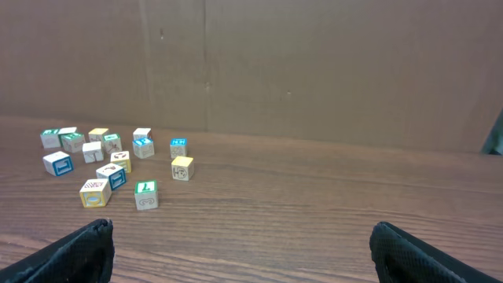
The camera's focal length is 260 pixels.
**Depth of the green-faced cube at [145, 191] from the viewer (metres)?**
It's 0.368 m away.

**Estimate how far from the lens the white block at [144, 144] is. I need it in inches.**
About 19.8 in.

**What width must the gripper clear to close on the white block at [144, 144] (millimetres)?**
The white block at [144, 144]: about 38 mm.

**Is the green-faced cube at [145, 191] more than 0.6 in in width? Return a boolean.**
true

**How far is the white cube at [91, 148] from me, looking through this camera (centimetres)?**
Its depth is about 47.9 cm.

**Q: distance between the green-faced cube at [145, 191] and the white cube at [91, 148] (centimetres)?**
About 19.5 cm apart.

